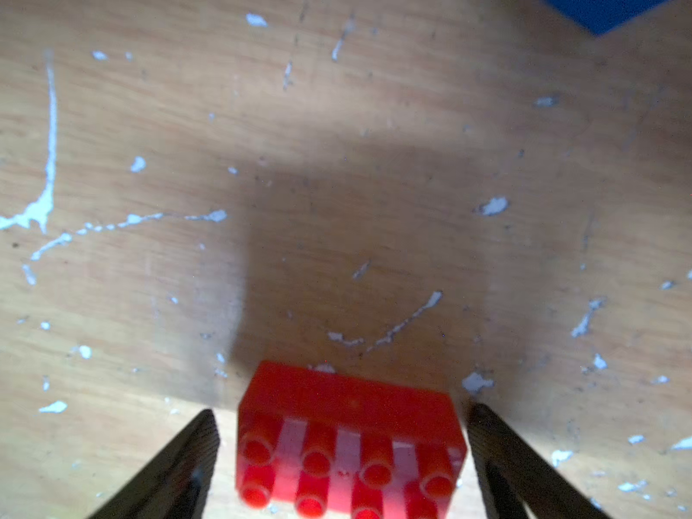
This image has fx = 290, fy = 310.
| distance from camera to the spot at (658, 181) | 7.5 cm. |
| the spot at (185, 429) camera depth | 8.3 cm. |
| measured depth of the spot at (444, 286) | 8.6 cm. |
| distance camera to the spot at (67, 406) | 10.6 cm. |
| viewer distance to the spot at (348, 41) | 6.9 cm. |
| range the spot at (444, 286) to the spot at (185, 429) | 8.4 cm. |
